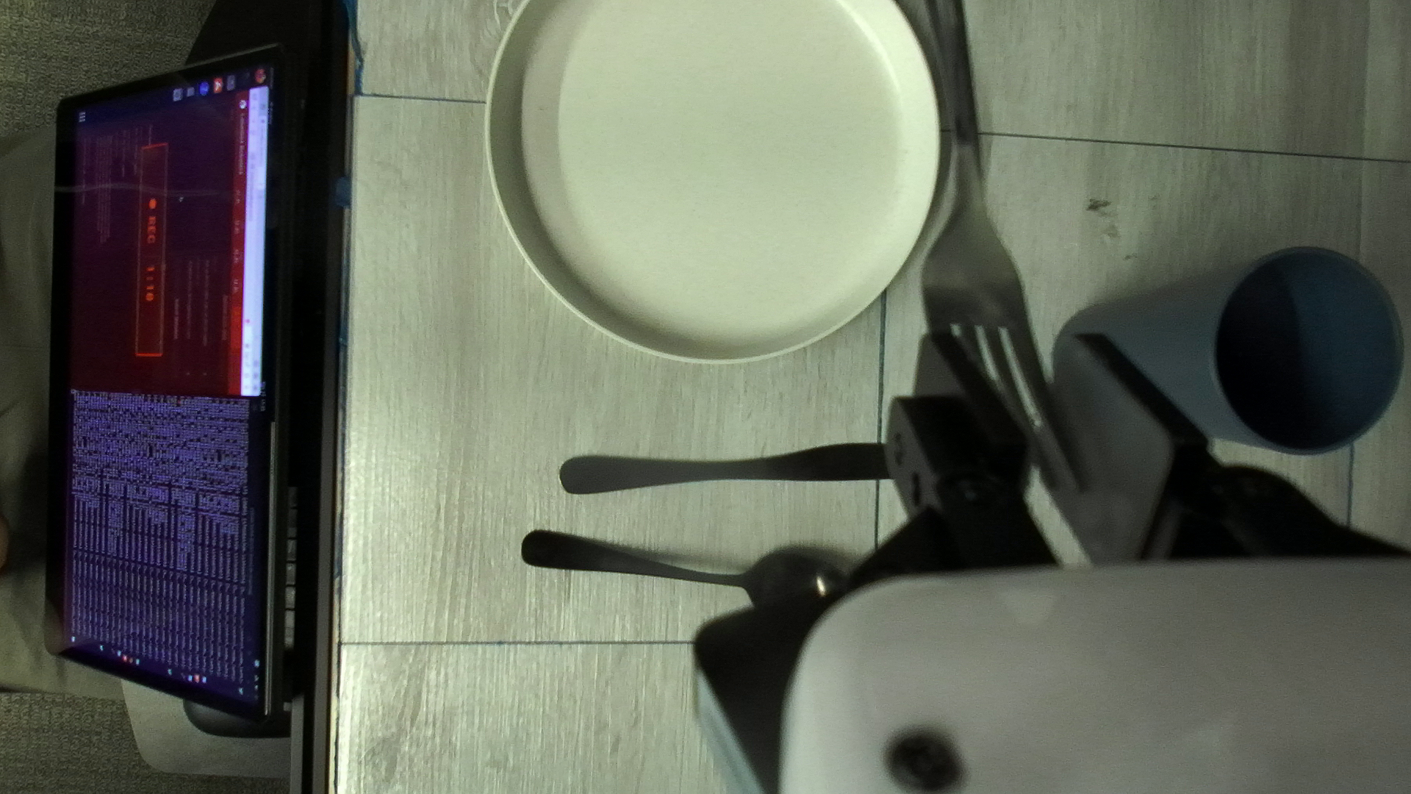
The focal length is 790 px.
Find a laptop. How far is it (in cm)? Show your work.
Pixel: (163, 381)
Opposite edges: (169, 692), (171, 73)
Size in the image = √((171 - 169)² + (692 - 73)²) = 619 px
True size ≈ 35.9 cm
Distance from the camera = focal length × true size / size in the image = 790 × 35.9 / 619 = 45.8 cm
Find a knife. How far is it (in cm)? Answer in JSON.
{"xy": [722, 471], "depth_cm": 46.2}
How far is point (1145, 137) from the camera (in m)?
0.49
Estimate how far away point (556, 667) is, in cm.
45.5
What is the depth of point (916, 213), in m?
0.45
